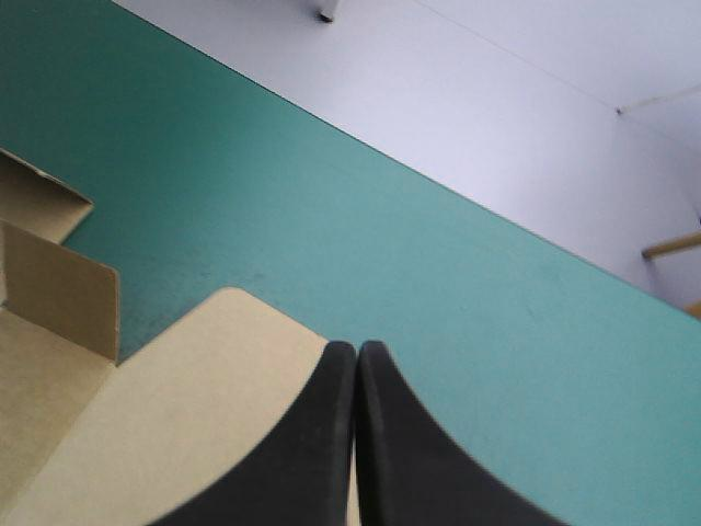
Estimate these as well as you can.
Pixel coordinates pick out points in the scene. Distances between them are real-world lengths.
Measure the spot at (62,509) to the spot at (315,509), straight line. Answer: I get 37.6cm.
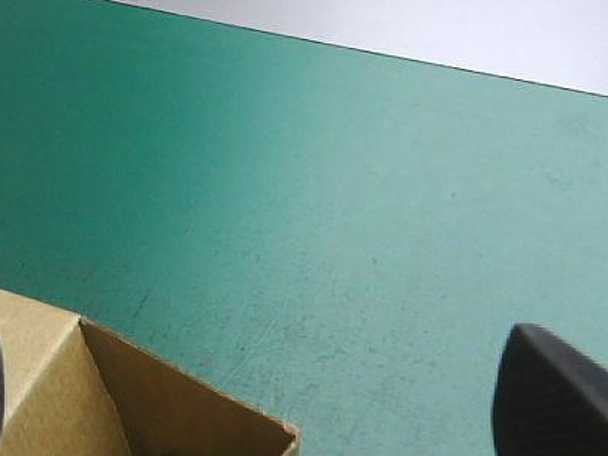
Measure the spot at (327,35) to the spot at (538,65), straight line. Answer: I get 44.3cm.
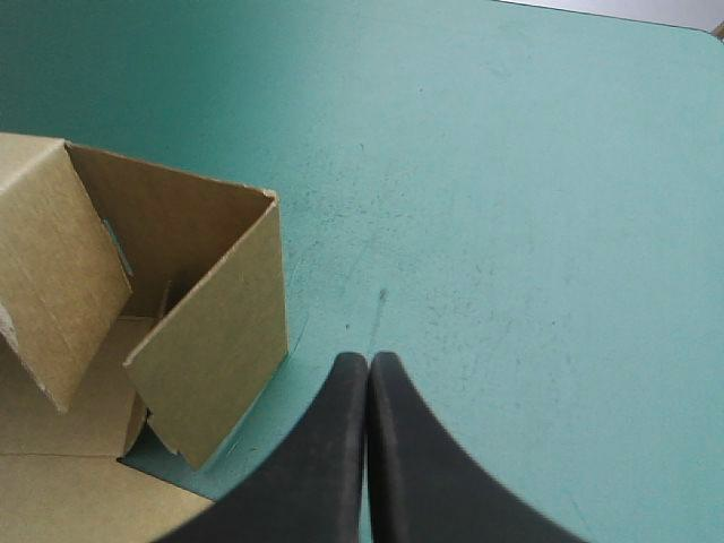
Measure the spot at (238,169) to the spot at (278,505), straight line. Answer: I get 44.0cm.
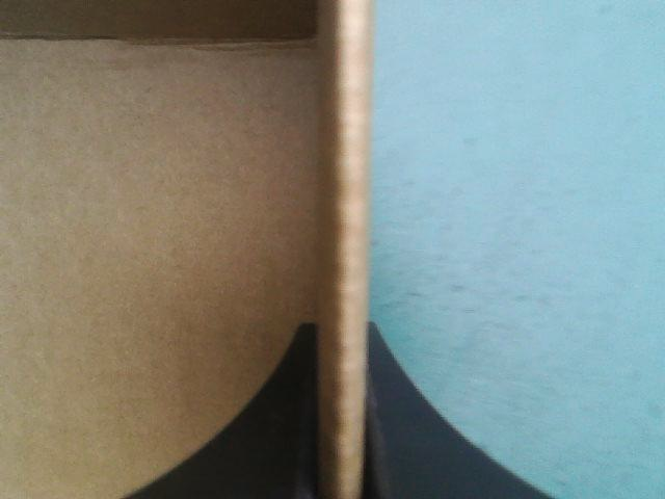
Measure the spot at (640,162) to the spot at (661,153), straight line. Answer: I get 1.1cm.
